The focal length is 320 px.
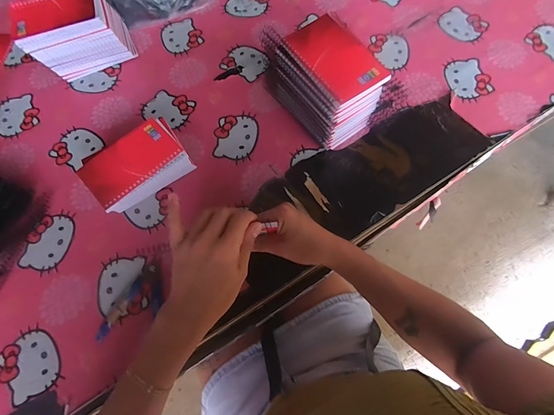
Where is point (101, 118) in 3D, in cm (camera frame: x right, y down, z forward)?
(-30.2, -15.3, 54.1)

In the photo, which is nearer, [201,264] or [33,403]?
[201,264]

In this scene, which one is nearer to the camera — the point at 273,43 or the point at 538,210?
the point at 273,43

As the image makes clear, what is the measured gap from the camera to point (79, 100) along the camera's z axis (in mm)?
555

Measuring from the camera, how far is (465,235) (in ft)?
4.532

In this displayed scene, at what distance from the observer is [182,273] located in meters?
0.335

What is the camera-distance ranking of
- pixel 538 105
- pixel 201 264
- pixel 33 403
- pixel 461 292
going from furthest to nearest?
pixel 461 292, pixel 538 105, pixel 33 403, pixel 201 264

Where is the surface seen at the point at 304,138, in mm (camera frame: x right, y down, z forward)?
(44, -112, 511)

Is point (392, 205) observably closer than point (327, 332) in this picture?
Yes

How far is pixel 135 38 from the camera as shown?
1.960 ft

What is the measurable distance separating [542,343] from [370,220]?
3.594 feet

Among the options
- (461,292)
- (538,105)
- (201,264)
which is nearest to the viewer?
(201,264)

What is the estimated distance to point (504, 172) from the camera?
57.28 inches

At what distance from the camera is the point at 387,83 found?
0.418 m

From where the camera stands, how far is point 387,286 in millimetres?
391

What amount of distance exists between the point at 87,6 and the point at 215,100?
0.240 meters

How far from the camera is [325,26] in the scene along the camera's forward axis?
0.427m

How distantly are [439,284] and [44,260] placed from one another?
134.3cm

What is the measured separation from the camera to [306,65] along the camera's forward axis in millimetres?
405

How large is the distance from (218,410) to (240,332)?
0.182 meters

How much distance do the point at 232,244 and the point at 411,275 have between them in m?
1.206

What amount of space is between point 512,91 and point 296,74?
0.384 m

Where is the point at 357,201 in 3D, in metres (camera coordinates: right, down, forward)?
(0.119, -0.009, 0.475)
